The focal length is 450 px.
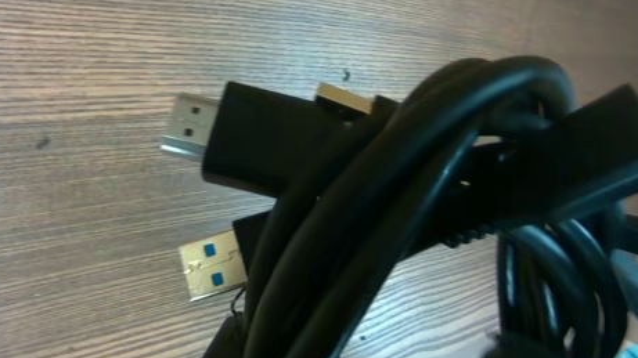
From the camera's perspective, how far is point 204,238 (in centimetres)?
26.8

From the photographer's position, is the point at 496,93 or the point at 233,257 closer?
the point at 496,93

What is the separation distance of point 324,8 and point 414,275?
249 mm

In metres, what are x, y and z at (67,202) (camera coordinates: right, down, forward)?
(-0.126, 0.012, 0.213)

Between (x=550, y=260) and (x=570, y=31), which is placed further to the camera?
(x=570, y=31)

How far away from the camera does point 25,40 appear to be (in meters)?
0.185

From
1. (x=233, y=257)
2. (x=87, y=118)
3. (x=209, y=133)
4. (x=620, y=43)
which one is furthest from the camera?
(x=620, y=43)

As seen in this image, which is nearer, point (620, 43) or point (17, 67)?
point (17, 67)

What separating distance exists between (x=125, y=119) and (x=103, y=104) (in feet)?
0.044

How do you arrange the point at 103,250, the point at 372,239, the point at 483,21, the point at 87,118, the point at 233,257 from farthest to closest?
the point at 483,21, the point at 233,257, the point at 103,250, the point at 87,118, the point at 372,239

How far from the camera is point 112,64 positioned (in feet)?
0.689

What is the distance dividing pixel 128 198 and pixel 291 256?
0.186 metres

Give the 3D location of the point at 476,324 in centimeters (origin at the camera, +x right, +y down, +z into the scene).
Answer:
(17.3, 16.1, 51.4)

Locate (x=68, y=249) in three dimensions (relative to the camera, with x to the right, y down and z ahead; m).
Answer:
(-0.130, 0.037, 0.219)

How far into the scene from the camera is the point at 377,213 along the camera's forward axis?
0.074 meters

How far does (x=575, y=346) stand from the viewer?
0.119m

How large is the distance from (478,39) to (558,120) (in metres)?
0.318

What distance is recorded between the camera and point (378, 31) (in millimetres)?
310

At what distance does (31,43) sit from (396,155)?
0.619ft

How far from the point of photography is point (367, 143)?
0.080 m

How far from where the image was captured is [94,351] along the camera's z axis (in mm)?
243

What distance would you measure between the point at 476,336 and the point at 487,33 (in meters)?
0.330

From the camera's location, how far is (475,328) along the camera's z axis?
20.25 inches
